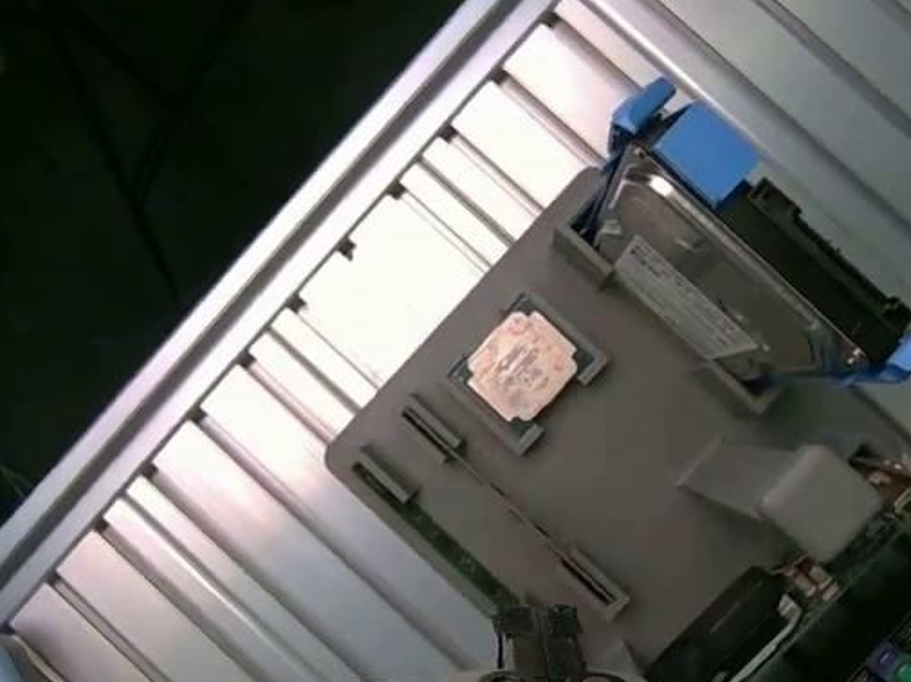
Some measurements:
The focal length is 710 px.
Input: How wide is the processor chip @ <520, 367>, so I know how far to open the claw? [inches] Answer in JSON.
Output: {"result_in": 2.0}
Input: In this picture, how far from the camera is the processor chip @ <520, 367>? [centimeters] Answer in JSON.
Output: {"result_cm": 34.8}
